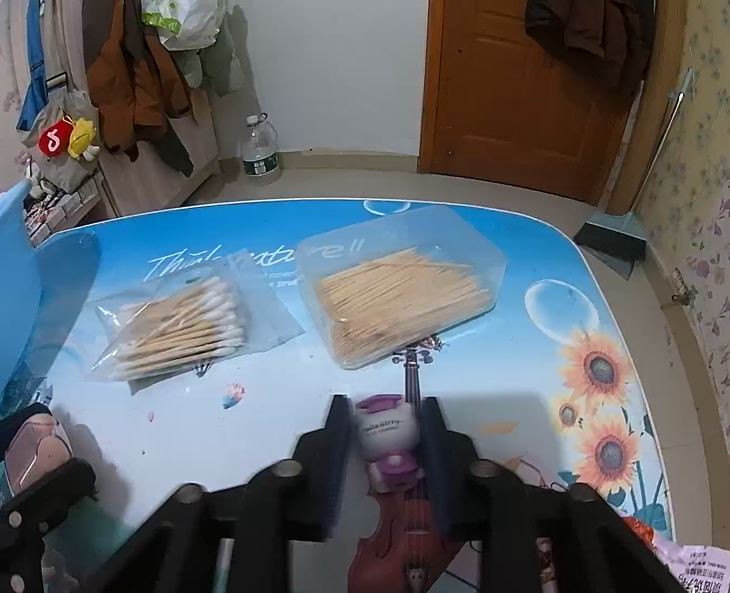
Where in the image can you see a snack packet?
(696, 581)

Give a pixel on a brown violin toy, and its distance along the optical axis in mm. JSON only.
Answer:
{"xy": [386, 430], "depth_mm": 108}

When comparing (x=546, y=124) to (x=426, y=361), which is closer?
(x=426, y=361)

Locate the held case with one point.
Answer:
(36, 451)

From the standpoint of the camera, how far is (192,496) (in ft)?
0.202

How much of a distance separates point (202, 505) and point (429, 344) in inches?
4.74

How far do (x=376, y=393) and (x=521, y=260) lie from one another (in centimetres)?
13.5

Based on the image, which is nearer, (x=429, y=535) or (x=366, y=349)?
(x=429, y=535)

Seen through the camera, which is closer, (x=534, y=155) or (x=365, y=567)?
(x=365, y=567)

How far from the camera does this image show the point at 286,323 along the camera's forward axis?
0.164 metres

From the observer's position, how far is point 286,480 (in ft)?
0.237

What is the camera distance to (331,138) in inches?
54.74

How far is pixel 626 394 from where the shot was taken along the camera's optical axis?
0.411ft

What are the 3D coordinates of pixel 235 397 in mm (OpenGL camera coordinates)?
(-58, -44, -135)

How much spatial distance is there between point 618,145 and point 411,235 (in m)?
1.540

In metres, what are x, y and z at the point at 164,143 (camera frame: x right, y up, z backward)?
(-0.767, 0.594, -0.998)

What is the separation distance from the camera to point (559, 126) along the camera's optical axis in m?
1.100

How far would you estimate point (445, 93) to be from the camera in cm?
113.5

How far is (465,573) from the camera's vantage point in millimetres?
78

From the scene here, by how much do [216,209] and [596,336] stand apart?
0.943 feet
